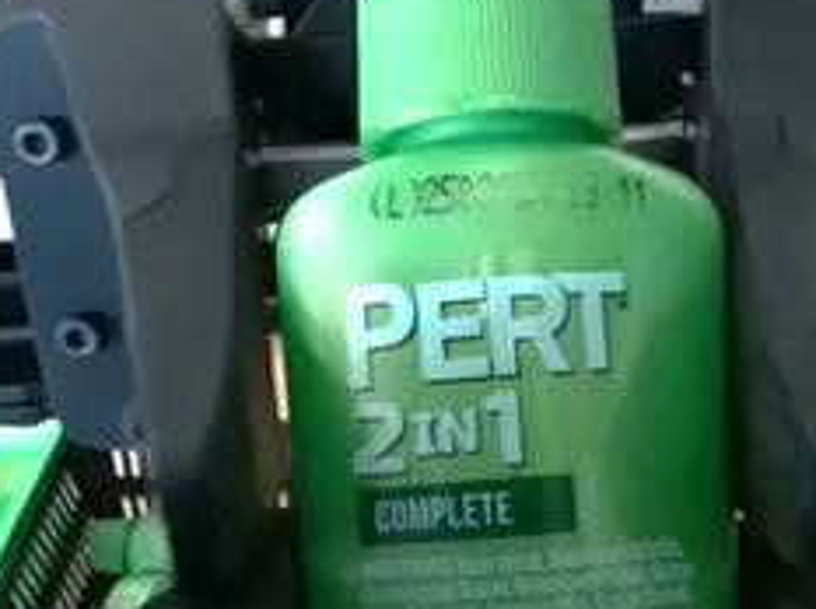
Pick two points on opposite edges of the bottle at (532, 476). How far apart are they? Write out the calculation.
Real size ≈ 3.4 cm
Edges: (297, 489), (727, 466)
Size in the image = sqrt((727 - 297)^2 + (489 - 466)^2) = 431 px
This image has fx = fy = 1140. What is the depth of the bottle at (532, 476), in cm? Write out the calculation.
Depth = focal length * real size / size in the image = 1140 * 3.4 / 431 = 9.0 cm
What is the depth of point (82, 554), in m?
0.46
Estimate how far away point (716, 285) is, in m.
0.09
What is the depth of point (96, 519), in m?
0.48
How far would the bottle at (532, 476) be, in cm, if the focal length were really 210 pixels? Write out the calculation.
Depth = focal length * real size / size in the image = 210 * 3.4 / 431 = 1.7 cm
